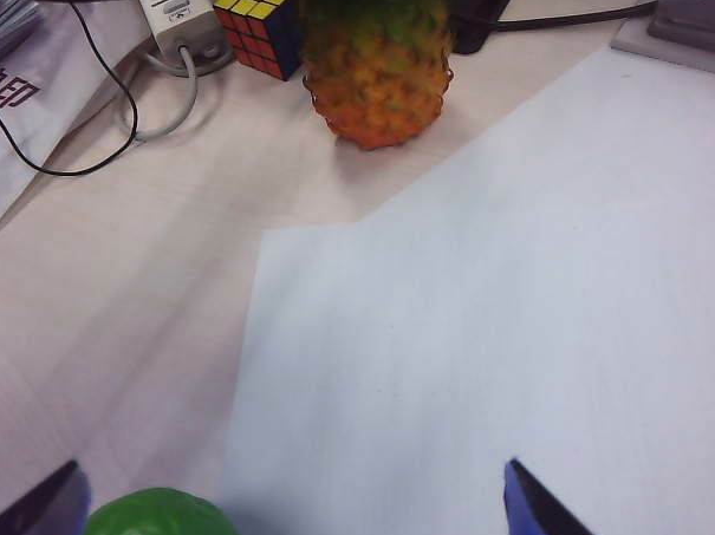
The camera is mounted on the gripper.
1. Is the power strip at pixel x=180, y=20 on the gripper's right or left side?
left
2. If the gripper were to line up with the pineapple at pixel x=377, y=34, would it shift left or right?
right
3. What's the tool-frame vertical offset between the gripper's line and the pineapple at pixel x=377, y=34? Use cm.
up: 3.0
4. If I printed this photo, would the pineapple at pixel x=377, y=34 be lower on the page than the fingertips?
no
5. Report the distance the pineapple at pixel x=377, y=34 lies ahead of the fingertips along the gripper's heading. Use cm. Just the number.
26.5
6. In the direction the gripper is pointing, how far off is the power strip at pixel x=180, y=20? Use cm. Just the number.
42.2
